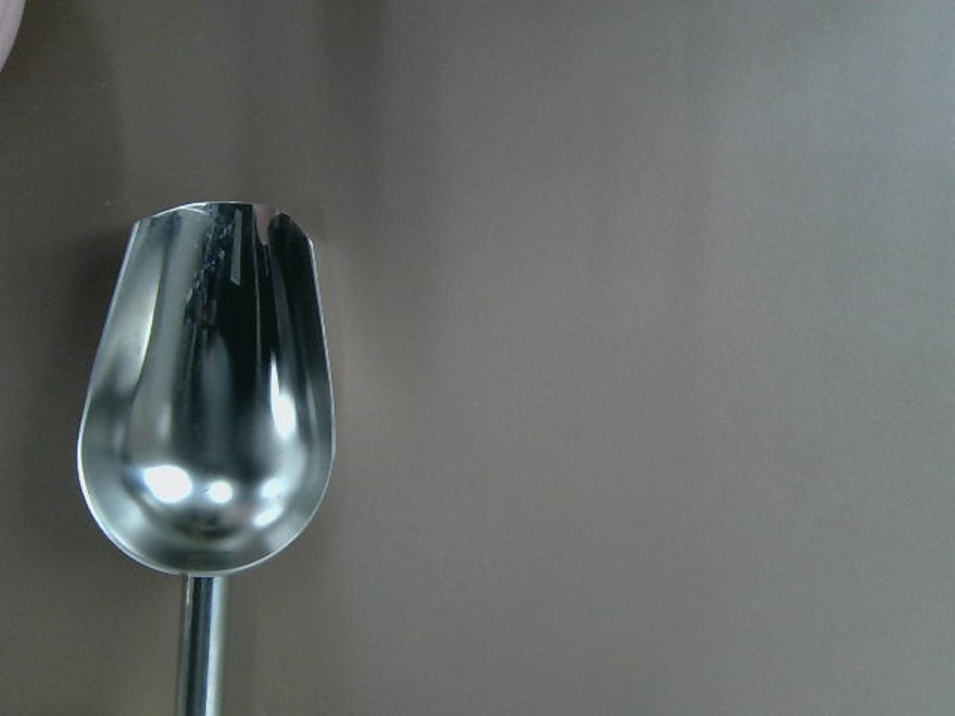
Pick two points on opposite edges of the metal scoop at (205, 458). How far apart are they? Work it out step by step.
Actual size ≈ 9.6 cm
Opposite edges: (78, 458), (333, 458)
Size in the image = 333 - 78 = 255 px
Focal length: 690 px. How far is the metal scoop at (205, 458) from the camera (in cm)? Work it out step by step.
Depth = focal length · actual size / size in the image = 690 · 9.6 / 255 = 26.0 cm
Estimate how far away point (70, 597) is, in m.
0.313
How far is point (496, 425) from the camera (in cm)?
31.6
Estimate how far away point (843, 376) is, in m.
0.326
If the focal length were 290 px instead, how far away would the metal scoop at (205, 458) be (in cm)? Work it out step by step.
Depth = focal length · actual size / size in the image = 290 · 9.6 / 255 = 10.9 cm
